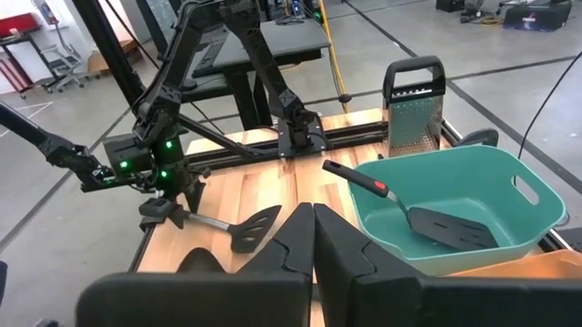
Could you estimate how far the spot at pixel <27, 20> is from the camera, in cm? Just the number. 489.2
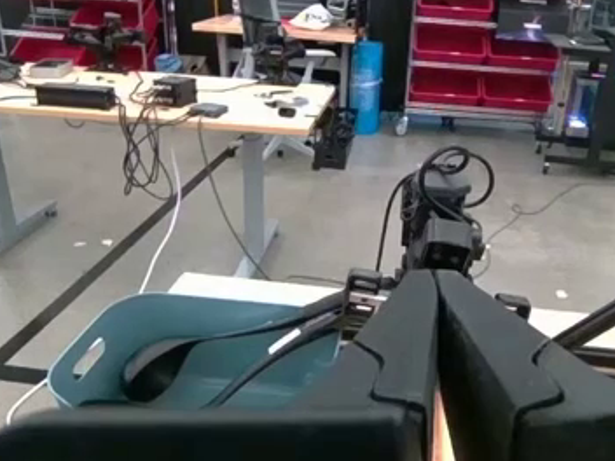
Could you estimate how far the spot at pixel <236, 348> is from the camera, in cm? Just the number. 71.3
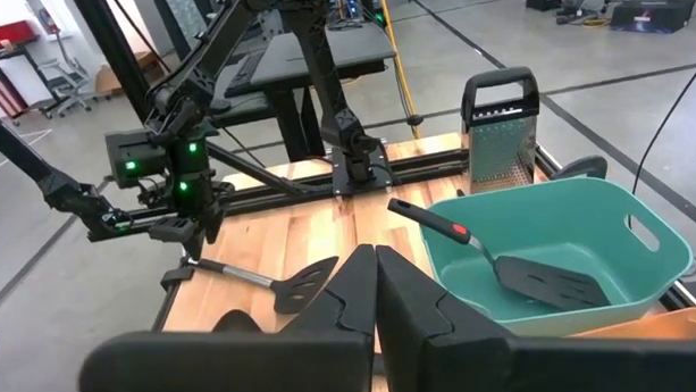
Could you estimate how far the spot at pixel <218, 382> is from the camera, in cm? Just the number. 3.4
